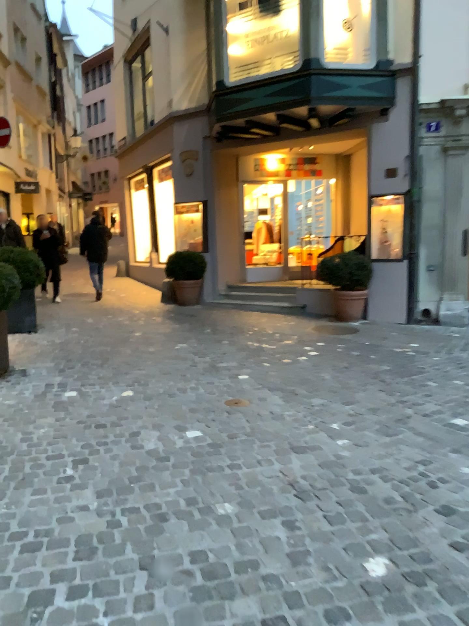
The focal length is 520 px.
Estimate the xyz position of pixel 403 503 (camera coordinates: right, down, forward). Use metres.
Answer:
(0.82, 0.95, 2.52)

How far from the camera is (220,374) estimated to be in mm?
4887

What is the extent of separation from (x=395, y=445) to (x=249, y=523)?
50.3 inches

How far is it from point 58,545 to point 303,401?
7.64 feet

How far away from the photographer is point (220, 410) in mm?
3879

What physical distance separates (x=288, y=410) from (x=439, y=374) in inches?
68.8

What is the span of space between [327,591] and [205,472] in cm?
110

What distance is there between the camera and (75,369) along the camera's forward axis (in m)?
4.99

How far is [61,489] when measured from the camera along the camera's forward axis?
2658 millimetres

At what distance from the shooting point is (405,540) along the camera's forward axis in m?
2.22

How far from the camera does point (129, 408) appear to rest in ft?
12.8

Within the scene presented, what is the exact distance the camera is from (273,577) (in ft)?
6.49

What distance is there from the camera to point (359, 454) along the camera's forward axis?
3.08 metres

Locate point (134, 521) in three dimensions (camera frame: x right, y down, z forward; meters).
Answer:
(-0.45, 0.98, 2.37)

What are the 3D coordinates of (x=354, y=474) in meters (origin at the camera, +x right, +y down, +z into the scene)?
(0.66, 0.91, 2.83)

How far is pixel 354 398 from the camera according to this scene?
4.16 m

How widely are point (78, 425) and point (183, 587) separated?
185cm
